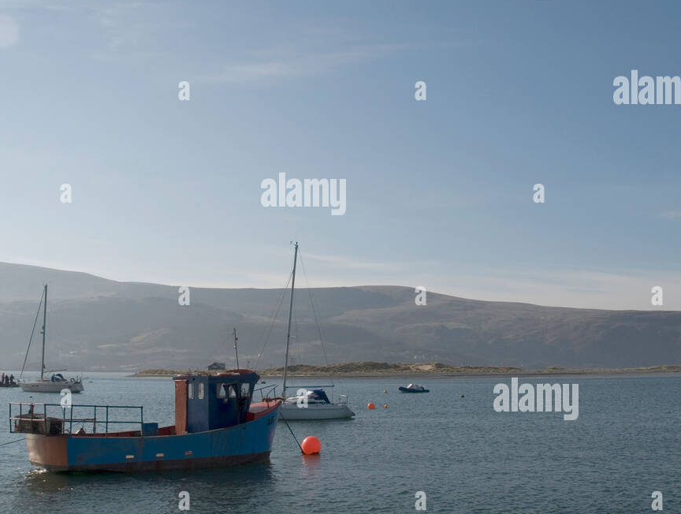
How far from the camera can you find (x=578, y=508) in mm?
38289

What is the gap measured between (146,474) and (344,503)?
1351 cm

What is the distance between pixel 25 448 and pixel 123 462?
17099mm

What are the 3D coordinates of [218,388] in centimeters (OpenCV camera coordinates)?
(-724, 778, 4787)

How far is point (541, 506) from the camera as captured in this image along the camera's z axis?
38.6 m

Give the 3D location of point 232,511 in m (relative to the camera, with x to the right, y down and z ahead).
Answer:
(-5.02, 11.71, 37.46)

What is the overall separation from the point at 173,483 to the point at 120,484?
2.82 m

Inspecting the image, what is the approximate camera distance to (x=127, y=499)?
39.8 metres

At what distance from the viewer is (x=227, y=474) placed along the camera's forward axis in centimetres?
4677

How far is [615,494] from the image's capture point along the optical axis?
137ft

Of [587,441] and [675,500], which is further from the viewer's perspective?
[587,441]

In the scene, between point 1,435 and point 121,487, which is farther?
point 1,435

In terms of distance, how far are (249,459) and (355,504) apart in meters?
12.7

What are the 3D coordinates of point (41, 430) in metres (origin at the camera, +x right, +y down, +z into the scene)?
(-16.74, 9.69, 44.83)

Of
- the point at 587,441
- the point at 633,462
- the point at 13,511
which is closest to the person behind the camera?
the point at 13,511

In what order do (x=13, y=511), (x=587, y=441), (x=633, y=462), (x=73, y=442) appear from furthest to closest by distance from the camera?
(x=587, y=441), (x=633, y=462), (x=73, y=442), (x=13, y=511)

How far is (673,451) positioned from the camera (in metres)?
60.3

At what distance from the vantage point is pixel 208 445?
4714 cm

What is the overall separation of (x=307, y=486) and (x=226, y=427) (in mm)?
7061

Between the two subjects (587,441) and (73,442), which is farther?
(587,441)

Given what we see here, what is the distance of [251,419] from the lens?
4949cm

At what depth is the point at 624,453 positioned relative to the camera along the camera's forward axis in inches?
2318

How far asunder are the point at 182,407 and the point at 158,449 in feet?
10.5
